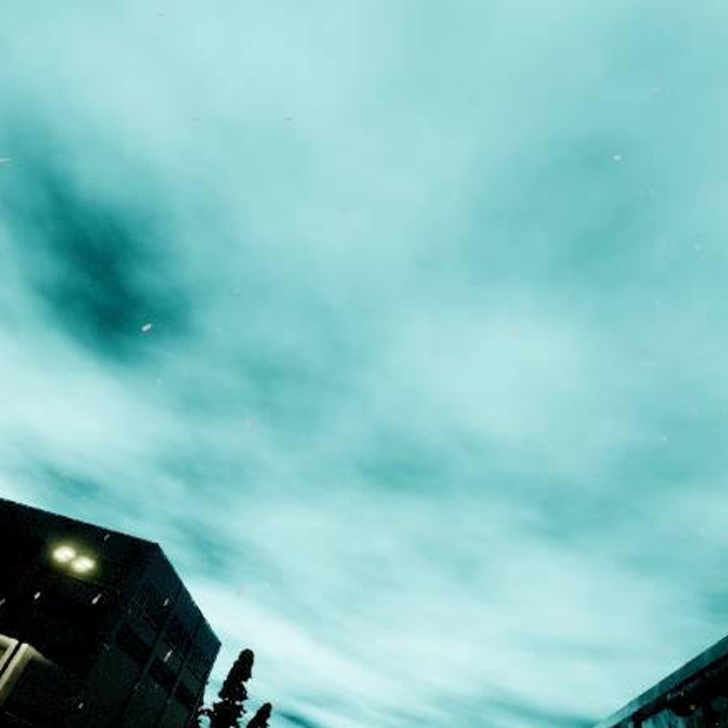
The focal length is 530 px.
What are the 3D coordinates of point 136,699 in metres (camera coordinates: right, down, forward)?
(-18.71, 27.39, 40.68)

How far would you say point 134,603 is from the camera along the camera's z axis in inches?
1501

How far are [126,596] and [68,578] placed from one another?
5.24 m

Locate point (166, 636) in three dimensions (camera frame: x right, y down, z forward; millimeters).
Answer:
(-17673, 24162, 44420)

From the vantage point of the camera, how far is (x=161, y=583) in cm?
4175

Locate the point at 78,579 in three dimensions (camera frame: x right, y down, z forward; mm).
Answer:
(-21948, 16677, 37815)

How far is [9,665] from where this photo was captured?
86.8 feet

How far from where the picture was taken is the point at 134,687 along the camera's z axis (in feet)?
130

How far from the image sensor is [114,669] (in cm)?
3682

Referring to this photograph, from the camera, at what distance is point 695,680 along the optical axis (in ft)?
96.2

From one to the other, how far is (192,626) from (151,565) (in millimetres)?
14113

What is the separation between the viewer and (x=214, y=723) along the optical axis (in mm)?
65773

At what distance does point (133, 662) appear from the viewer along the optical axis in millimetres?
39258

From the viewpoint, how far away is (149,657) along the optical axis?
4138 centimetres
